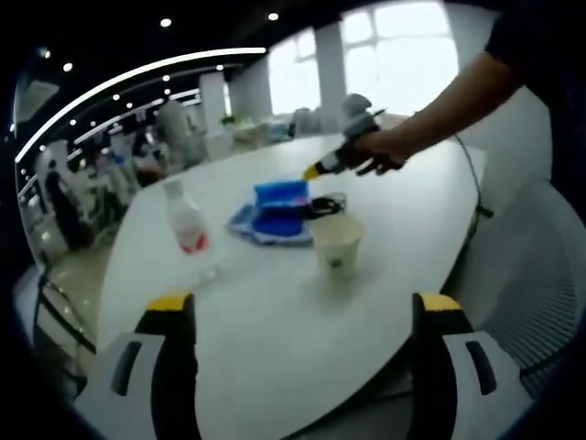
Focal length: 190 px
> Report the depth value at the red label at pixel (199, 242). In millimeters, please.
262 millimeters
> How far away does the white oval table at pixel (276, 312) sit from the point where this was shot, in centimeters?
24.1 centimeters
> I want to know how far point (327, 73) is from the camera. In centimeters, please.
262.6 centimeters
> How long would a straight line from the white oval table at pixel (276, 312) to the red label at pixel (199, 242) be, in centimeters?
15.1 centimeters
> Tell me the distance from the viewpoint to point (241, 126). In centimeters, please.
312.6 centimeters
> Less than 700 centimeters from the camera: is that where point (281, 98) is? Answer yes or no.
yes
